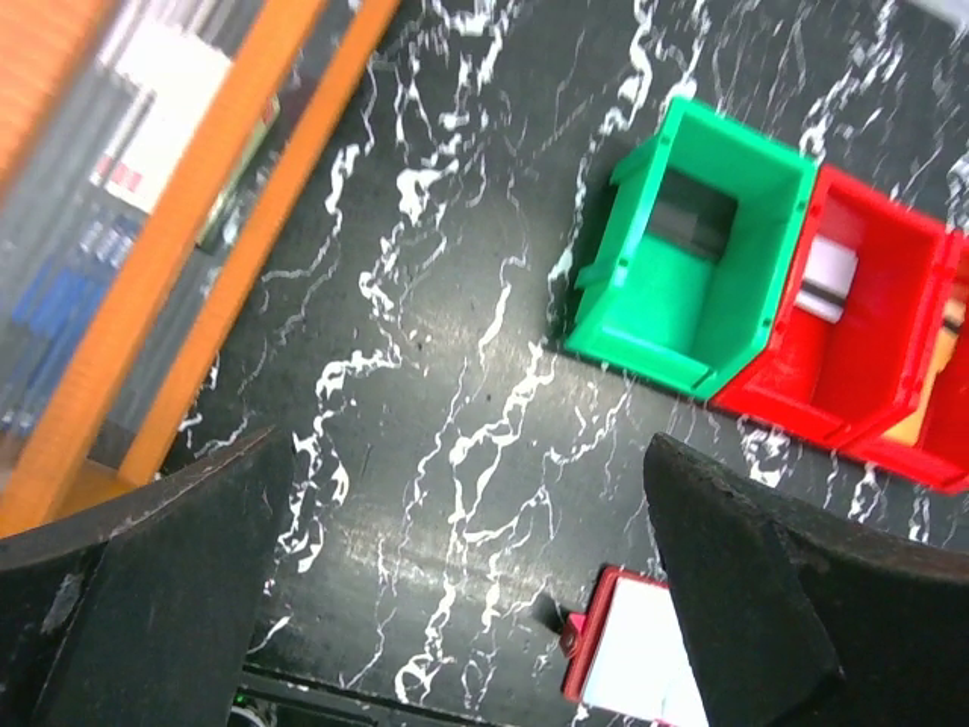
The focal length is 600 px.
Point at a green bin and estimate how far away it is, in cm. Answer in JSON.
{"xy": [682, 287], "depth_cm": 47.5}
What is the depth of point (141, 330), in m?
0.249
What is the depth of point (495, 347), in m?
0.446
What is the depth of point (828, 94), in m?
0.511
